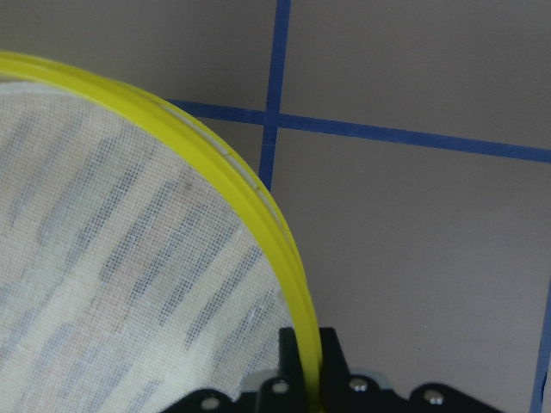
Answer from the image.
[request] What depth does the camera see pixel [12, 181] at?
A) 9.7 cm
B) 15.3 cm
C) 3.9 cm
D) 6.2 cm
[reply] B)
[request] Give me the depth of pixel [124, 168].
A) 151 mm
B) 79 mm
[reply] A)
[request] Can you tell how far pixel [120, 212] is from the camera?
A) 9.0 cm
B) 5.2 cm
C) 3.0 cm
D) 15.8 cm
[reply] D)
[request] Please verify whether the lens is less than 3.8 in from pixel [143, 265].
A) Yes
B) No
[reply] B)
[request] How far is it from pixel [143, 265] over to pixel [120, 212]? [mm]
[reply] 24 mm
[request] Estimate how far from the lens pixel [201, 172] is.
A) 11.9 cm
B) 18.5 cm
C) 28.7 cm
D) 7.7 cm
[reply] A)
